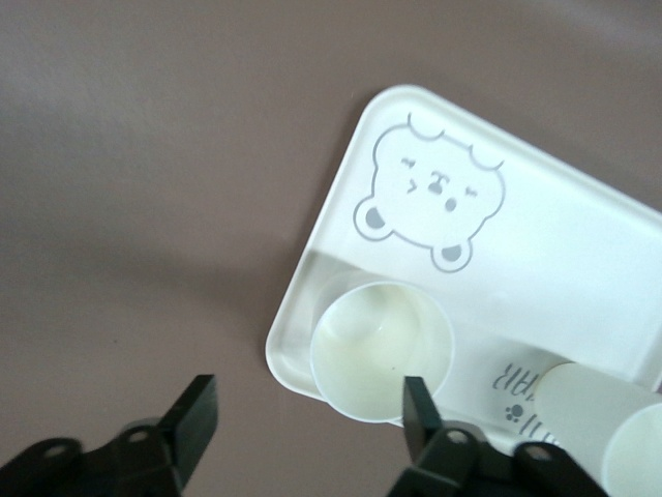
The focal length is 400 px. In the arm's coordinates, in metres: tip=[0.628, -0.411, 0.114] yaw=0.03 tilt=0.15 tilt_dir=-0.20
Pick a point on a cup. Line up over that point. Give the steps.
Cup: pixel (383, 331)
Spot straight below the gripper: (295, 324)
Error right in the picture ~ 0.062 m
Error up in the picture ~ -0.009 m
Picture right, in the arm's axes = (cos(yaw), sin(yaw)) = (cos(0.03), sin(0.03)) = (1.000, 0.030)
Picture up, in the arm's axes = (-sin(yaw), cos(yaw)) = (-0.030, 1.000)
Move = error right * picture right + error up * picture up = 0.062 * (1.000, 0.030) + (-0.009) * (-0.030, 1.000) = (0.062, -0.007) m
Goal = tip + move = (0.628, -0.411) + (0.062, -0.007) = (0.690, -0.418) m
Length of the move = sqrt(0.062**2 + (-0.007)**2) = 0.062 m
Lined up before the move (within 0.02 m)? 0.062 >= 0.02, so no
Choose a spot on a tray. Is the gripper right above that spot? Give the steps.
Tray: pixel (539, 259)
Spot straight below the gripper: (295, 324)
Error right in the picture ~ 0.185 m
Error up in the picture ~ 0.036 m
Picture right, in the arm's axes = (cos(yaw), sin(yaw)) = (cos(0.03), sin(0.03)) = (1.000, 0.030)
Picture up, in the arm's axes = (-sin(yaw), cos(yaw)) = (-0.030, 1.000)
Move = error right * picture right + error up * picture up = 0.185 * (1.000, 0.030) + 0.036 * (-0.030, 1.000) = (0.184, 0.042) m
Goal = tip + move = (0.628, -0.411) + (0.184, 0.042) = (0.812, -0.369) m
Length of the move = sqrt(0.184**2 + 0.042**2) = 0.189 m
Lined up (within 0.02 m)? 0.189 >= 0.02, so no
